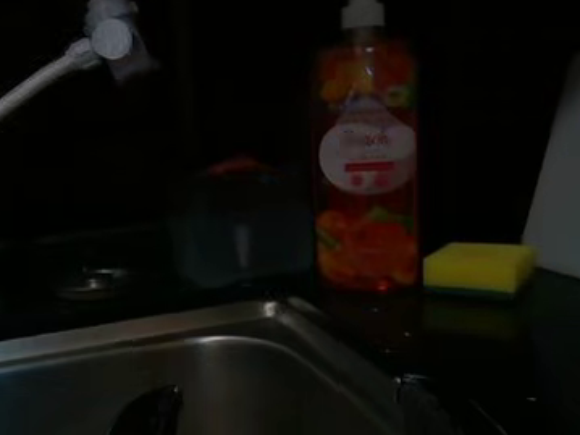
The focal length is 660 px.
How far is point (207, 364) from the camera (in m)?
0.61
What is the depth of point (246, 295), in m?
0.65
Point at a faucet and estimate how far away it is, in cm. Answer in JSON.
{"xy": [115, 39], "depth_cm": 48.7}
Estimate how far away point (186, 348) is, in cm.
61.0
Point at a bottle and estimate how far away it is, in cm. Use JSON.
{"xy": [367, 185], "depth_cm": 56.7}
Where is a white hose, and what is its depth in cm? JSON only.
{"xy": [79, 55], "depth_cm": 48.8}
